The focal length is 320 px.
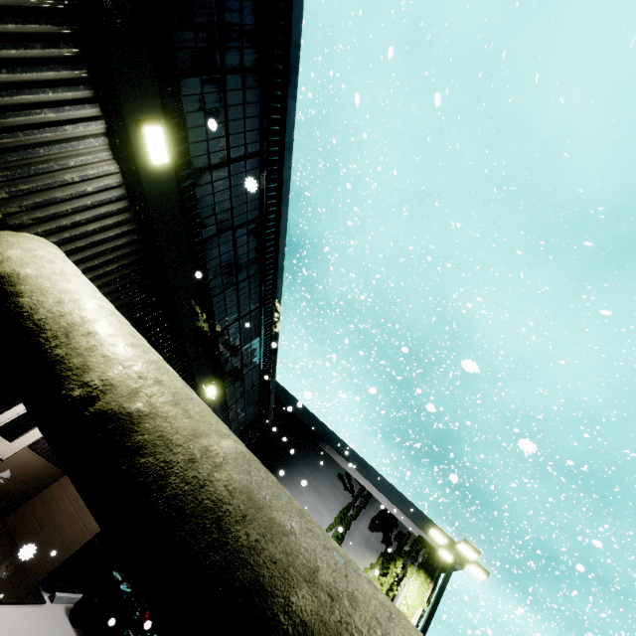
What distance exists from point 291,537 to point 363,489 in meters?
16.7

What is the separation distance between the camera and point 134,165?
403 centimetres

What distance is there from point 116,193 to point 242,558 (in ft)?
14.1

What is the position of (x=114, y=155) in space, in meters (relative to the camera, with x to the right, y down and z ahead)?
(-2.43, -1.94, 3.80)

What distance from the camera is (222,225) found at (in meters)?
5.88

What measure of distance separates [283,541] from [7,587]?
29.1 ft

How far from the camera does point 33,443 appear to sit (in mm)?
7695

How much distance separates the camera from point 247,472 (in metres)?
2.28

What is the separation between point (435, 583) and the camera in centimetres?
1416

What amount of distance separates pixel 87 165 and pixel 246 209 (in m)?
2.80

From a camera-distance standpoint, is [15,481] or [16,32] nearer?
[16,32]

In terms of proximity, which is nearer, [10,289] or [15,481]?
[10,289]

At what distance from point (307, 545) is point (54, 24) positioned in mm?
4758

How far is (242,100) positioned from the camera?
4.80 m

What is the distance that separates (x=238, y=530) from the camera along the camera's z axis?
1939mm

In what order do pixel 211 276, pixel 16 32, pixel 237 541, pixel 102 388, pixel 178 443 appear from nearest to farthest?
pixel 237 541 < pixel 178 443 < pixel 102 388 < pixel 16 32 < pixel 211 276

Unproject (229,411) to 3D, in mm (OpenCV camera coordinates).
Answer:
(-2924, 3087, 10453)

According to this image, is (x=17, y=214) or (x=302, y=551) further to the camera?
(x=17, y=214)

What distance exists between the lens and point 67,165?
3506 mm

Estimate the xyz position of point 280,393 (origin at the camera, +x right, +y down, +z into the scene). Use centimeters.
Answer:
(-219, 442, 1872)

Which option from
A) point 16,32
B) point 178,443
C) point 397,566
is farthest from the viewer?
point 397,566

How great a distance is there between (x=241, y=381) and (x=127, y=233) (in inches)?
260

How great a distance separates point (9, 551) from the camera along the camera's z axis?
758 centimetres
